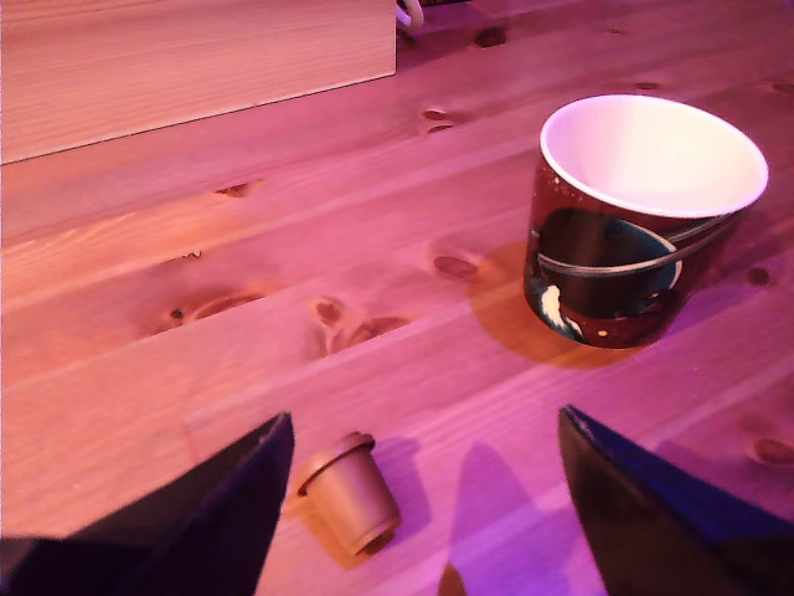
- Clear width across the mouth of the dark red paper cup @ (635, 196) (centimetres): 7.6
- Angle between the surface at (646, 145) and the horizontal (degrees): 81
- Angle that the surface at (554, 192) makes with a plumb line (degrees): 4
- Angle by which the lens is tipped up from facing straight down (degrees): 43
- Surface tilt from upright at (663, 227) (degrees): 6
